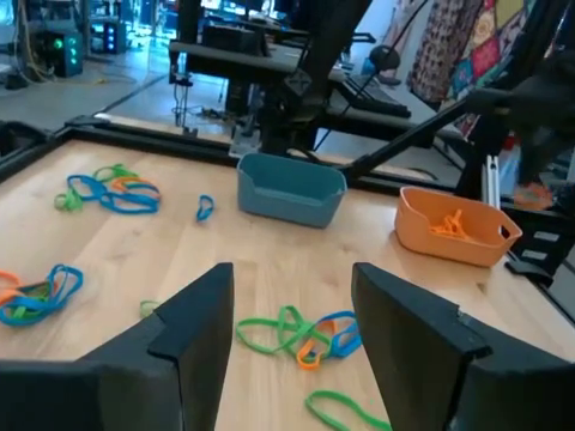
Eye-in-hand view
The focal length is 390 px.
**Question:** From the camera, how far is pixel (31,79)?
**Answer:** It's 3787 millimetres away.

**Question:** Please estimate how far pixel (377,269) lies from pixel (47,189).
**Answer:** It comes to 519 millimetres.

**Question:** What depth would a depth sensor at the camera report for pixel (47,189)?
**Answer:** Maybe 489 millimetres.

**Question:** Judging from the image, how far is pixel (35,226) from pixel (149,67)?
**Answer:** About 5369 millimetres.

